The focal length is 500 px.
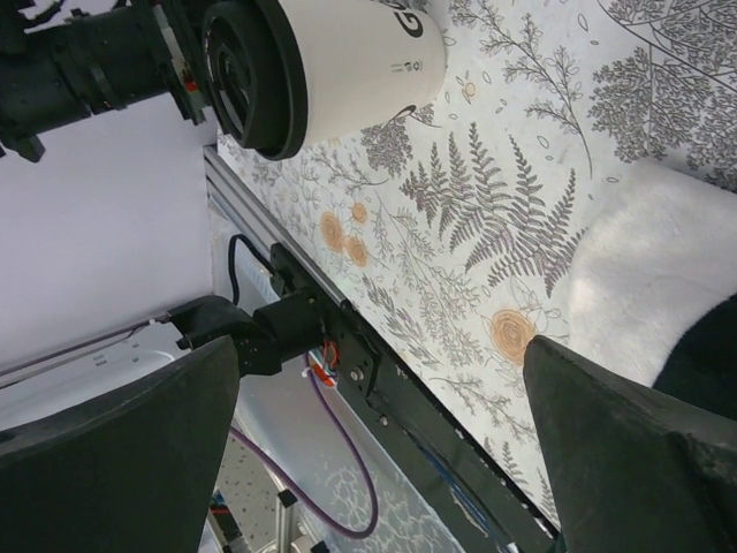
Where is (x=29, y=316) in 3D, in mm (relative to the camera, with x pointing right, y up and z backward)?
(-462, -54, -687)

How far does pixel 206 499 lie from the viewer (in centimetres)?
12.1

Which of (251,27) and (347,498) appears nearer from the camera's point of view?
(251,27)

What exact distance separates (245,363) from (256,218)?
0.221m

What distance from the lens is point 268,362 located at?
0.481 metres

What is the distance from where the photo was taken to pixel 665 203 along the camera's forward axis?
0.674 feet

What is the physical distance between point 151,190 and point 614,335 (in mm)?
639

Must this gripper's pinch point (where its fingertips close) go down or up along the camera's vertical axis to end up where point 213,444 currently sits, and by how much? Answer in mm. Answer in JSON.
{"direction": "down", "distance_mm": 22}

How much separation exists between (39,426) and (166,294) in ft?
2.545

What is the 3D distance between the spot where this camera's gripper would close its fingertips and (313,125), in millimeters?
149

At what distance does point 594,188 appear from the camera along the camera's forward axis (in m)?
0.252

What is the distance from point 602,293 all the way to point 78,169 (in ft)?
2.019

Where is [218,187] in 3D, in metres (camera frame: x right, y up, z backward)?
(-0.207, 0.123, -0.696)

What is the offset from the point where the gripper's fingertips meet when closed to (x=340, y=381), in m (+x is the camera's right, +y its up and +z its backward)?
(-0.035, -0.099, -0.413)

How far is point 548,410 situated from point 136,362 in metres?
0.385

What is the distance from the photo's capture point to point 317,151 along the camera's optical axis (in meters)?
0.458

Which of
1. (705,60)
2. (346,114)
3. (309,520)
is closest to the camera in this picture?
(705,60)

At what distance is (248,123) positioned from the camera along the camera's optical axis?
25.3 centimetres

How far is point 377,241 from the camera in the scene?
0.425 m

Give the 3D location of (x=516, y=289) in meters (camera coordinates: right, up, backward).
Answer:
(0.095, -0.009, -0.316)

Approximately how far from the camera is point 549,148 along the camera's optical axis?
266mm

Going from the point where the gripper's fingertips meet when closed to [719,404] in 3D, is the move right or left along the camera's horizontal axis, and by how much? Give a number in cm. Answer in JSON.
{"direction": "right", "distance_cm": 10.8}

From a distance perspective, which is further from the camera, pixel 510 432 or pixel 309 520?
pixel 309 520

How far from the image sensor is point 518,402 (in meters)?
0.345

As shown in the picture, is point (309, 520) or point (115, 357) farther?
point (309, 520)

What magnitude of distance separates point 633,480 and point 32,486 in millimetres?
89

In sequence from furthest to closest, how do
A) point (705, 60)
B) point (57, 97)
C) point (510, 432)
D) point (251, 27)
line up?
point (510, 432), point (57, 97), point (251, 27), point (705, 60)
